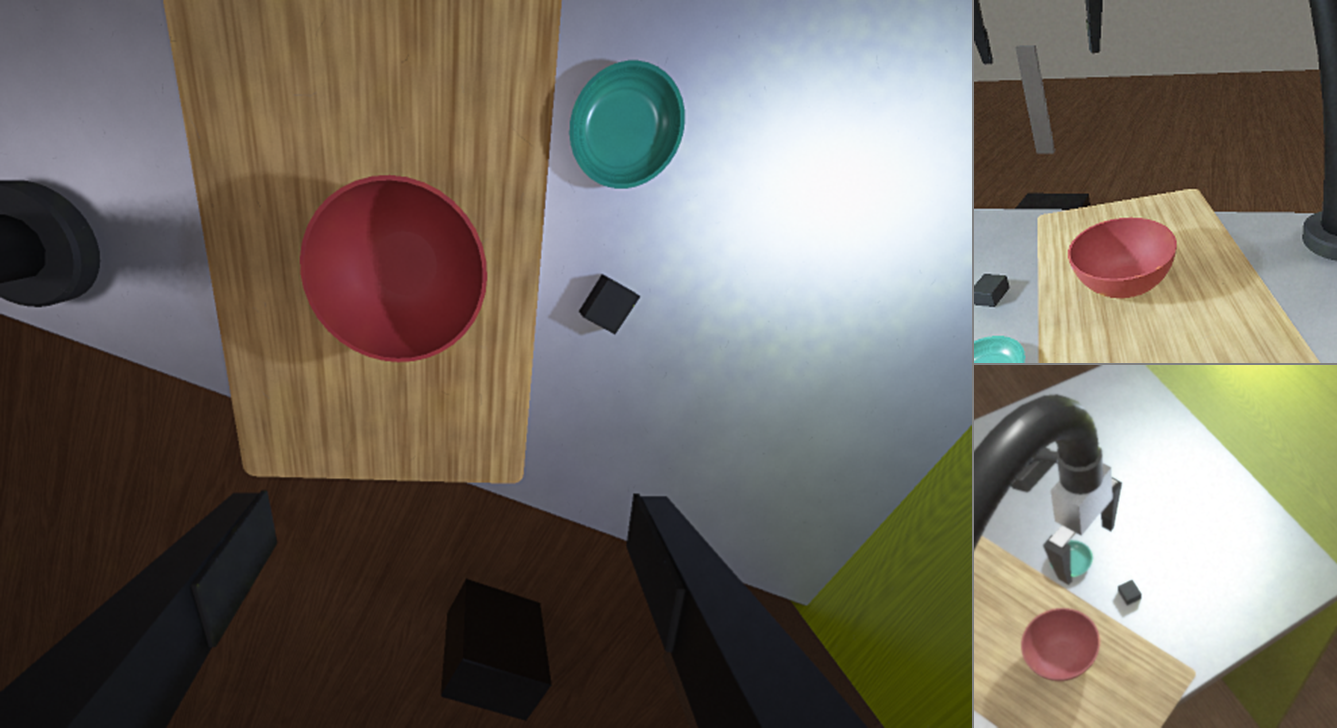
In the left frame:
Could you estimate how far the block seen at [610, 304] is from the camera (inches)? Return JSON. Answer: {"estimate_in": 14.0}
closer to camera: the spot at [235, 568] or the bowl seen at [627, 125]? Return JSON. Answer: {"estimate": "spot at [235, 568]"}
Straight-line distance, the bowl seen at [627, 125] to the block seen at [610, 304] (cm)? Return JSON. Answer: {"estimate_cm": 12.5}
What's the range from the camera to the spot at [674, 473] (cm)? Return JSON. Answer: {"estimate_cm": 43.3}
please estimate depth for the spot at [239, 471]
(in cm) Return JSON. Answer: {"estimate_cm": 143.8}
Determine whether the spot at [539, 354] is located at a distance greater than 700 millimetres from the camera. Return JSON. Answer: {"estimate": false}
